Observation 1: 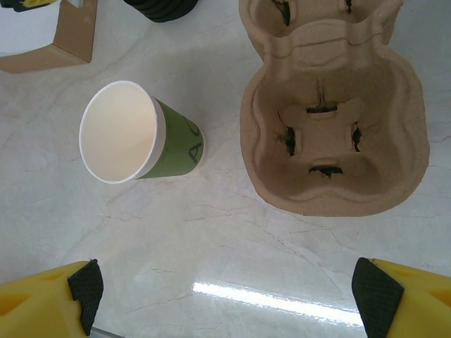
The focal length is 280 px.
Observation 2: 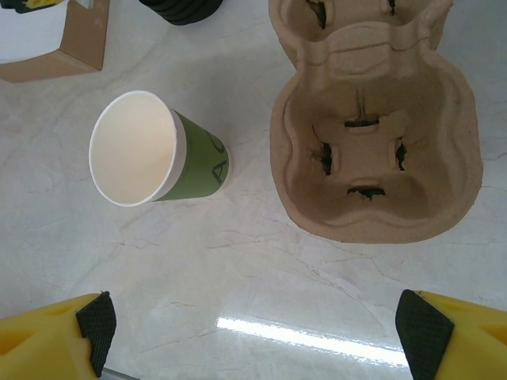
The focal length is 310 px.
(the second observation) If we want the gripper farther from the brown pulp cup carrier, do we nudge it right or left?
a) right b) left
b)
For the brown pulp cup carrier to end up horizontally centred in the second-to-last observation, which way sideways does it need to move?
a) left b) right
a)
